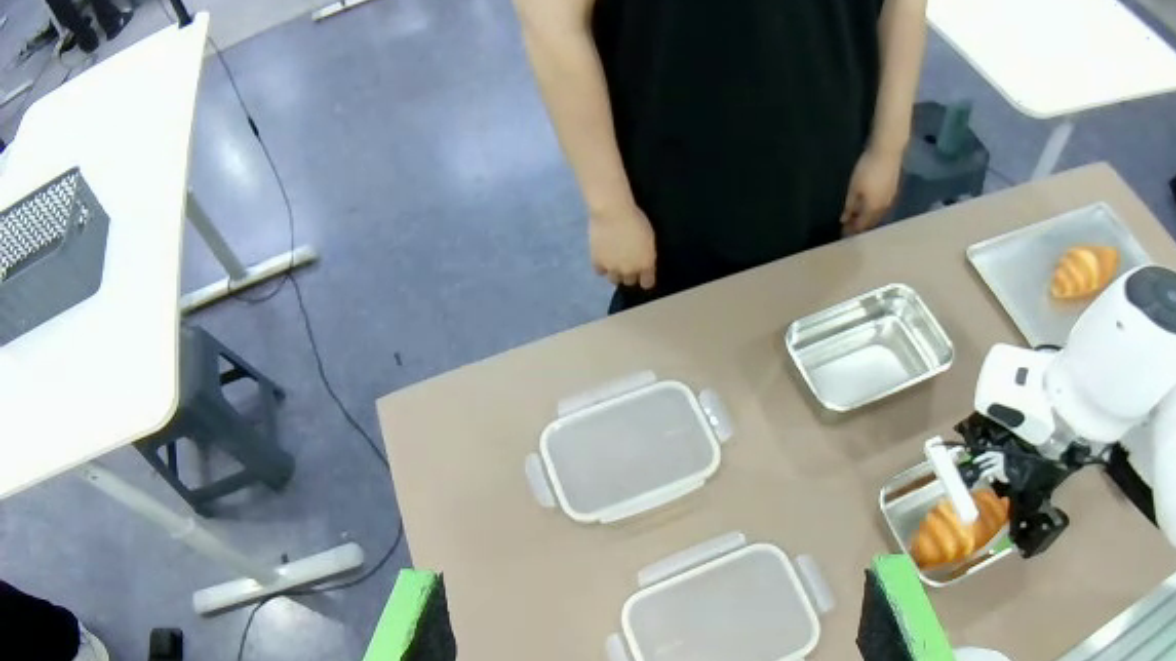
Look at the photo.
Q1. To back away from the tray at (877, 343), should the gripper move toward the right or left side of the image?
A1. Left

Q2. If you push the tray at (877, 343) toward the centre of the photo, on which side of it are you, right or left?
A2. Right

